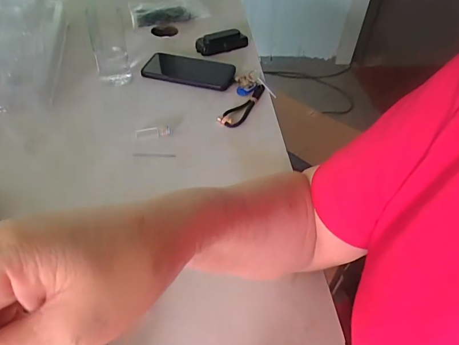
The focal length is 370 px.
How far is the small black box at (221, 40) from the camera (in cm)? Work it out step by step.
Edges: (195, 48), (246, 36)
True size ≈ 11.0 cm
Size in pixels = √((246 - 195)² + (48 - 36)²) = 52 px
Distance from the camera = focal length × true size / size in pixels = 370 × 11.0 / 52 = 78.3 cm
